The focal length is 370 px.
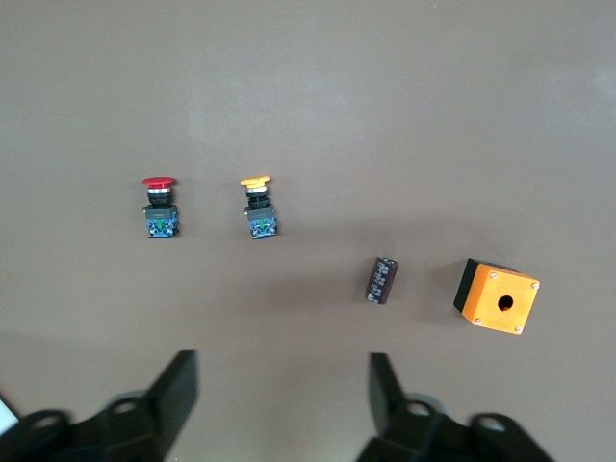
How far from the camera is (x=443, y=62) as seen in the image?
0.487 metres

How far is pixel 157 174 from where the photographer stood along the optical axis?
1.662 ft

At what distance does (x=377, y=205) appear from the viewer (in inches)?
20.59

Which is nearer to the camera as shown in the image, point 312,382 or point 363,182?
point 363,182

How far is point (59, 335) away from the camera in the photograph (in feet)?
1.803

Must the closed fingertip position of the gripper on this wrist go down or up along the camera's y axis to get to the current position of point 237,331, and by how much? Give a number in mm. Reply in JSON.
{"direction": "down", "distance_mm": 88}

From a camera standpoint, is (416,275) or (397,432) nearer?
(397,432)

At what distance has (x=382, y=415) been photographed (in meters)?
0.129

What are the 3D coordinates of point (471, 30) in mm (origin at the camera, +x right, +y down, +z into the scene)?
(209, -263, 480)

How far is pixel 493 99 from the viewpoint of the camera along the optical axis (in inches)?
19.61

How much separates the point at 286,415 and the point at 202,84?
504 millimetres

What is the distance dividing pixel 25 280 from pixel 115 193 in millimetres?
189

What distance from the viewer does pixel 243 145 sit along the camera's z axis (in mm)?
502

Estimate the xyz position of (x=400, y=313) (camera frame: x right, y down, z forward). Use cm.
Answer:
(13.5, 12.1, 55.7)

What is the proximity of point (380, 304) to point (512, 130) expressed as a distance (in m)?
0.305

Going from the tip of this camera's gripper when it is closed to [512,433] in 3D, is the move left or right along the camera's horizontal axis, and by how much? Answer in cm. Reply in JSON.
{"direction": "right", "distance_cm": 6.5}

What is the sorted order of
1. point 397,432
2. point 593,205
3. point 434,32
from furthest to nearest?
1. point 593,205
2. point 434,32
3. point 397,432

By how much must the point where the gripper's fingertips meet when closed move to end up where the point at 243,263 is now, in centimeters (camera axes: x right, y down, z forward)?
(-8.4, -1.6, 37.1)

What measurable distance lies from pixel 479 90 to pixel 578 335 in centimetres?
40.5

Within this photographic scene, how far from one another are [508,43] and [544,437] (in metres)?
0.611

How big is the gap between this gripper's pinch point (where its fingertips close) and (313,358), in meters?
0.425

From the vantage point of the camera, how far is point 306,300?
548 mm

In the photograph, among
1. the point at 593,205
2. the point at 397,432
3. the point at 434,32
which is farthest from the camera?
the point at 593,205

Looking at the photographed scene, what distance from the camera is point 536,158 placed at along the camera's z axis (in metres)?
0.516

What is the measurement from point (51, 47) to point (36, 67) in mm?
33

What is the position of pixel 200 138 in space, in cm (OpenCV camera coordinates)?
(-14.7, -12.7, 49.8)

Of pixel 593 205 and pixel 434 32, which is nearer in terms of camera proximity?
pixel 434 32
